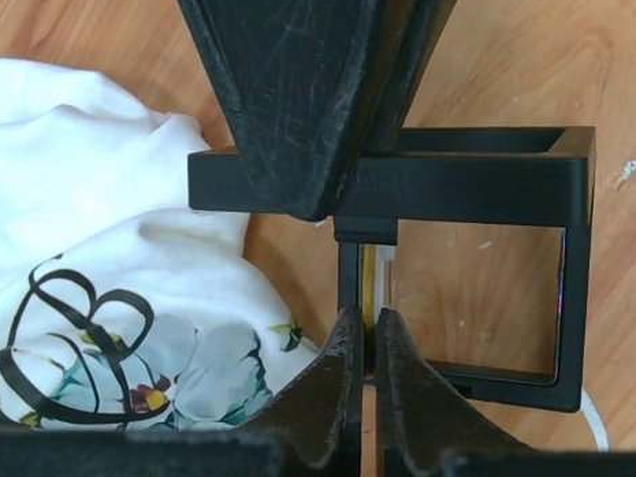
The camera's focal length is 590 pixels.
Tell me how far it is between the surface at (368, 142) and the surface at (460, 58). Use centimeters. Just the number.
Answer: 11
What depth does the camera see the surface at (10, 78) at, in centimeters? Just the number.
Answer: 22
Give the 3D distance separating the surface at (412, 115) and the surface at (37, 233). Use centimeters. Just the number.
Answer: 12
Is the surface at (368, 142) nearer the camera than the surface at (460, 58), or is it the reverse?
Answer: surface at (368, 142)
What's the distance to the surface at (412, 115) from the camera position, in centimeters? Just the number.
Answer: 19
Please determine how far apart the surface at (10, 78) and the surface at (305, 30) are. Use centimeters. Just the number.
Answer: 18
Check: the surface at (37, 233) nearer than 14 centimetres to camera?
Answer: no
